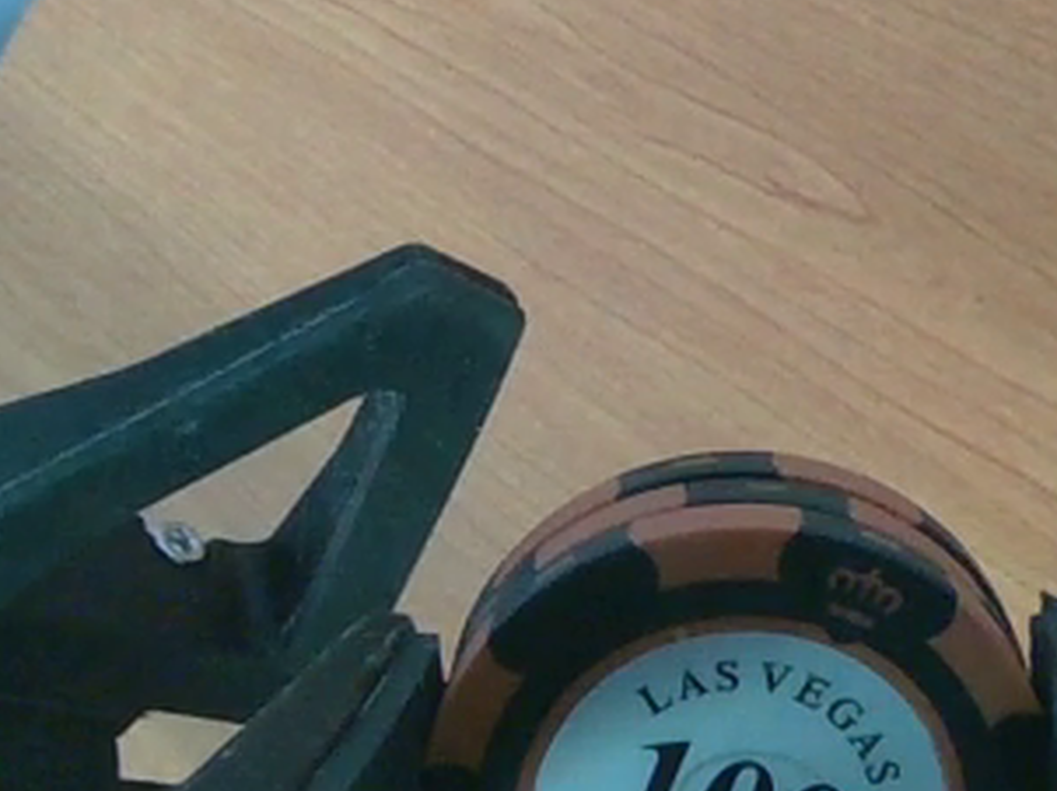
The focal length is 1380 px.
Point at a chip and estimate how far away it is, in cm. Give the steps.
Pixel: (736, 747)
Edge pixels: (432, 745), (1041, 745)
Span in the image = 1041 - 432 = 609 px
True span ≈ 3.8 cm
Distance from the camera = focal length * true span / span in the image = 1380 * 3.8 / 609 = 8.6 cm
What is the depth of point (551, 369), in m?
0.367
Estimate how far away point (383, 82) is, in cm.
41.4
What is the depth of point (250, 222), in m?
0.425
